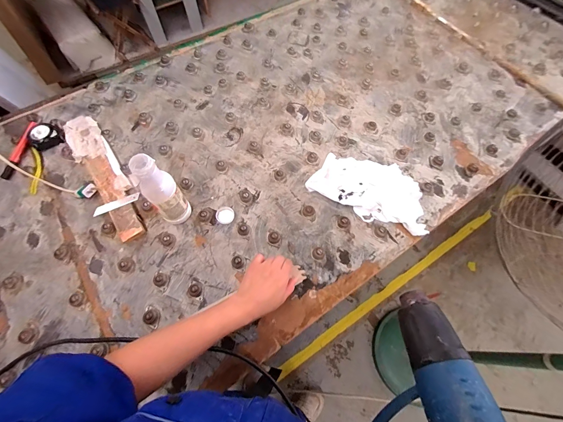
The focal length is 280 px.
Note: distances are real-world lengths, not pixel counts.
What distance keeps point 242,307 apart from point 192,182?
0.339 m

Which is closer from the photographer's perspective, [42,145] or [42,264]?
[42,264]

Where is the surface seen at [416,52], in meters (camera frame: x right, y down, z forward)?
(0.393, -0.461, 0.826)

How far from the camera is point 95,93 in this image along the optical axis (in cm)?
77.0

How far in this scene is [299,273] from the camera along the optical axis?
21.40 inches

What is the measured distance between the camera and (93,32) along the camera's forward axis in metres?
1.562

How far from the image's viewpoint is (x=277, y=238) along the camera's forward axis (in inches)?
23.26

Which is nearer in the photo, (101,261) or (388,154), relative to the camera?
(101,261)

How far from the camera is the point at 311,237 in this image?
605 millimetres

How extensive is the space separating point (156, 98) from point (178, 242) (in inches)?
16.36

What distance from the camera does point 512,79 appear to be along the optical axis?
2.534 feet

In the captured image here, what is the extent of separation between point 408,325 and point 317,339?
3.020 ft

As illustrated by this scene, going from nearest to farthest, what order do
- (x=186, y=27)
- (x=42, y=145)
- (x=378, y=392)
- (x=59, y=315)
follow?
(x=59, y=315), (x=42, y=145), (x=378, y=392), (x=186, y=27)

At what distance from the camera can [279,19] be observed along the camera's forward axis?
0.893 metres

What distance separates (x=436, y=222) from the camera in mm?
614

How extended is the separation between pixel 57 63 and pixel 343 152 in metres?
1.900

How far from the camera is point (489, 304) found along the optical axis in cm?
115.4

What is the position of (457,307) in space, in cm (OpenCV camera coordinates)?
(72.6, 39.7, 116.7)

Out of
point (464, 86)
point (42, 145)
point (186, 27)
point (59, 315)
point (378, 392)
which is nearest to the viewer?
point (59, 315)

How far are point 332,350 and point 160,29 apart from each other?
6.223 ft

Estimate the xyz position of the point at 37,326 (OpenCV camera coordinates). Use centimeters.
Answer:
(-45.7, 21.5, 53.0)

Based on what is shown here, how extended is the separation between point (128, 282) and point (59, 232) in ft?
0.650
